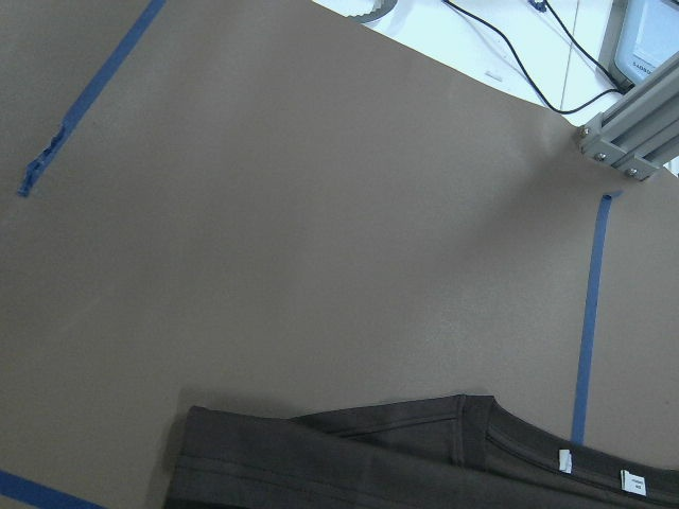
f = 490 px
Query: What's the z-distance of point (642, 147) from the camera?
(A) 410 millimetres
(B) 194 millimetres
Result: A
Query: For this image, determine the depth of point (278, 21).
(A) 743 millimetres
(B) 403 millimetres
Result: B
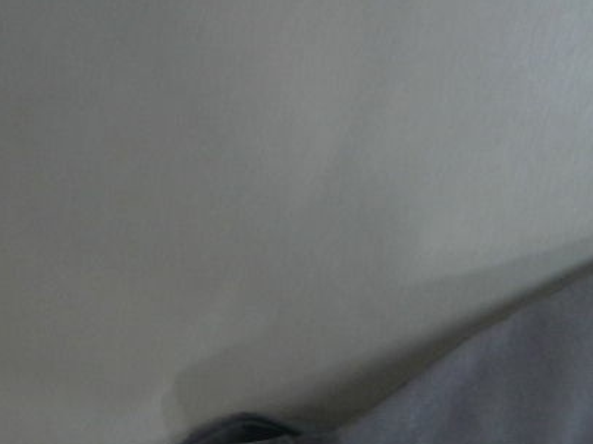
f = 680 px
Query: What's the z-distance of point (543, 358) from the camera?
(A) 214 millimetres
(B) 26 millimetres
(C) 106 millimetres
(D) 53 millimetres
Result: A
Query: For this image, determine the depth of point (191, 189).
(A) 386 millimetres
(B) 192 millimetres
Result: B
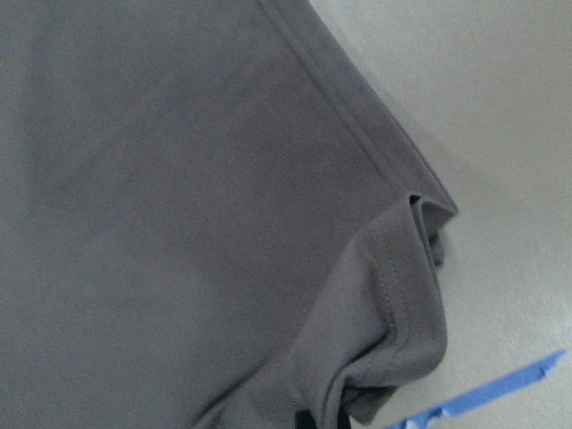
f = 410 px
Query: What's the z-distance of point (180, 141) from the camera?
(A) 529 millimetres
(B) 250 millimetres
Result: B
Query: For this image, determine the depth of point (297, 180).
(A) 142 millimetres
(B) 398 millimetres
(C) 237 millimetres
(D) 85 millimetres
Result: C
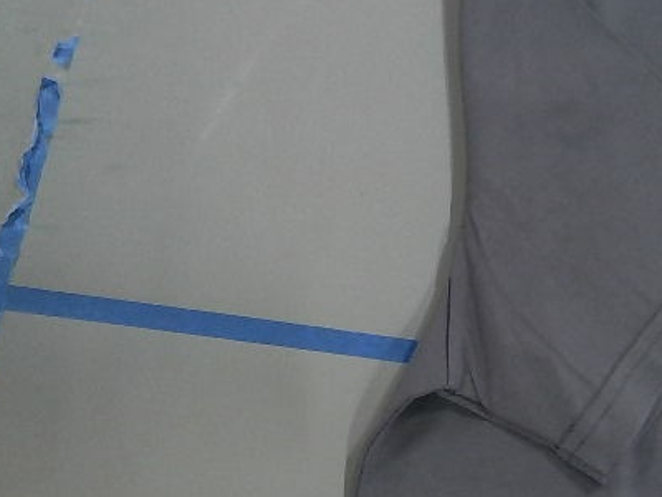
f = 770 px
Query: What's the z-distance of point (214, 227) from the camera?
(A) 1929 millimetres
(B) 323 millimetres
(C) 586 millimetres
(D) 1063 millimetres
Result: B
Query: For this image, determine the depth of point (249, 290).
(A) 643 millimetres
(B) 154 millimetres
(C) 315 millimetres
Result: C
